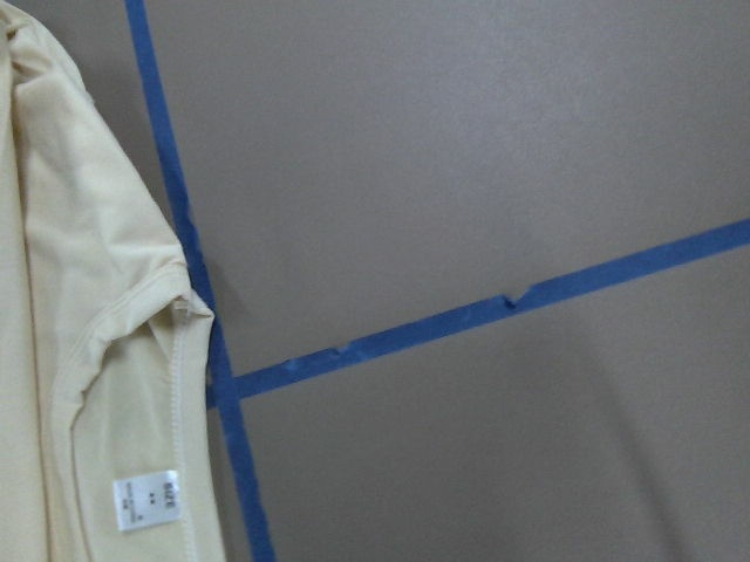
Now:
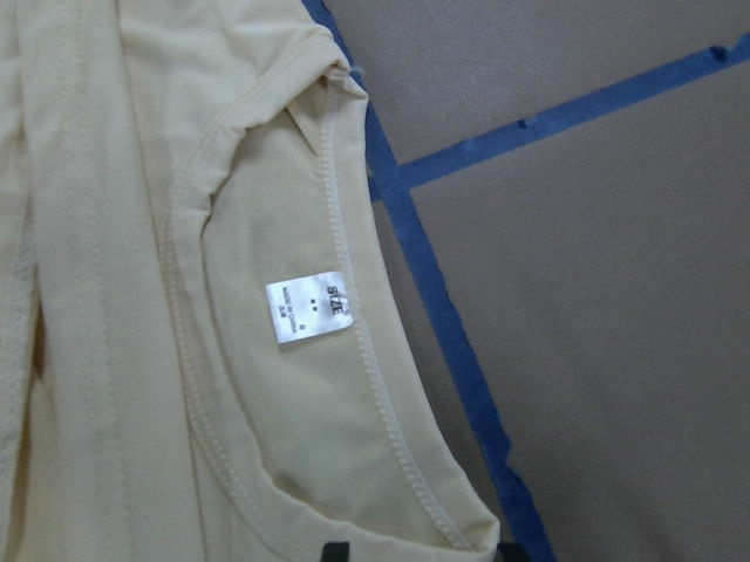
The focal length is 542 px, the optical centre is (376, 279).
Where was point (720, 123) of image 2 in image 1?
[500, 366]
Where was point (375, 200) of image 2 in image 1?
[211, 408]
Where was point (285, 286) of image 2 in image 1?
[129, 481]
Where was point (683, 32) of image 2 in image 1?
[483, 273]
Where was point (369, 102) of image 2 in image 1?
[215, 318]
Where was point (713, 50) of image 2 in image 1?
[504, 297]
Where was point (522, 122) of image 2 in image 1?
[335, 349]
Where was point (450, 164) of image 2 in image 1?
[274, 381]
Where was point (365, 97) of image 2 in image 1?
[210, 316]
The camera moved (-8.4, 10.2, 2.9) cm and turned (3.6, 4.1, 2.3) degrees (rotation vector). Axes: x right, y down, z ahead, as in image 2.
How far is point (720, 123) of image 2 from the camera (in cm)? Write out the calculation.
Same point in image 1: (500, 366)
Lens distortion: small
Corrected for the turn = (500, 366) rotated by (-3.6, -4.1, -2.3) degrees = (465, 396)
Shift in y = 396 − 123 = 273 px
Pixels from centre = 396 − 279 = 117 px
Depth = (focal length × move down − pixels from centre × move ahead) ÷ shift = (542 × 10.2 − 117 × 2.9) ÷ 273 = (5528.4 − 339.3) ÷ 273 = 5189.1 ÷ 273 = 19.0 cm
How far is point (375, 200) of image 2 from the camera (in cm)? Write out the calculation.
Same point in image 1: (211, 408)
Lens distortion: small
Corrected for the turn = (211, 408) rotated by (-3.6, -4.1, -2.3) degrees = (171, 456)
Shift in y = 456 − 200 = 256 px
Pixels from centre = 456 − 279 = 177 px
Depth = (focal length × move down − pixels from centre × move ahead) ÷ shift = (542 × 10.2 − 177 × 2.9) ÷ 256 = (5528.4 − 513.3) ÷ 256 = 5015.1 ÷ 256 = 19.6 cm
